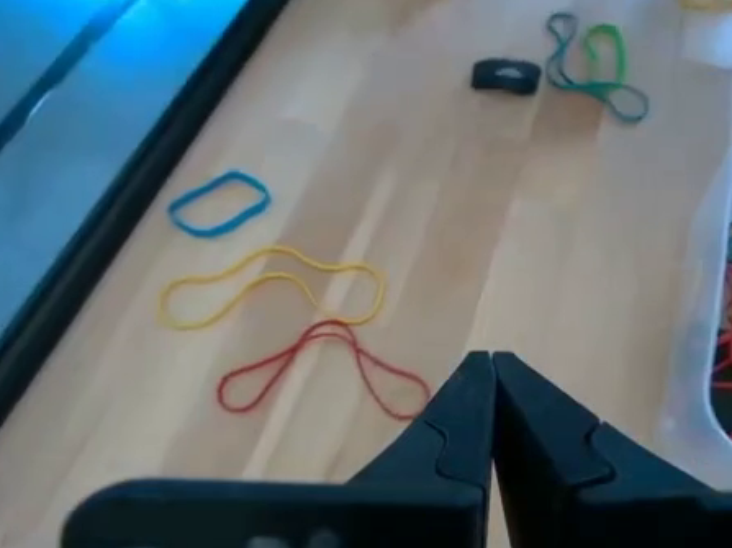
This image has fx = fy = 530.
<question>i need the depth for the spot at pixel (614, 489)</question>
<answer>53 mm</answer>
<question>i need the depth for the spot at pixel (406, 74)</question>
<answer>431 mm</answer>
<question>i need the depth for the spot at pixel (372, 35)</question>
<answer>459 mm</answer>
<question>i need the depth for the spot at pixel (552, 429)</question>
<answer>69 mm</answer>
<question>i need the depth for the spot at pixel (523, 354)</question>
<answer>305 mm</answer>
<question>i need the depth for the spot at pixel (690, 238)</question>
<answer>328 mm</answer>
